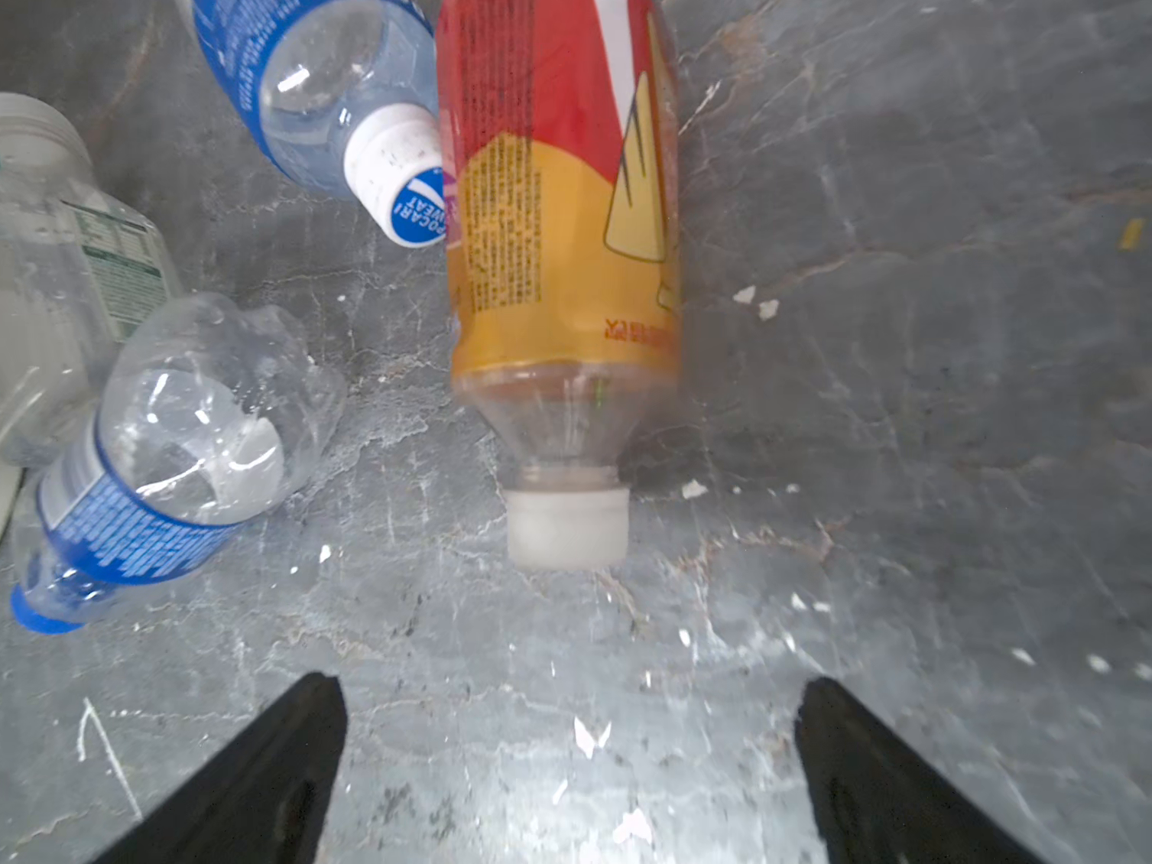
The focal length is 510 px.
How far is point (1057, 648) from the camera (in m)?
0.12
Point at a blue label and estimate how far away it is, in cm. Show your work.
Location: (420, 199)
Opposite edges: (415, 178), (419, 243)
Apparent span = √((419 − 415)² + (243 − 178)²) = 65 px
Actual span ≈ 1.9 cm
Distance = focal length × actual span ÷ apparent span = 510 × 1.9 ÷ 65 = 14.9 cm
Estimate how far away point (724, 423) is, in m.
0.15
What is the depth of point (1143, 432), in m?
0.11
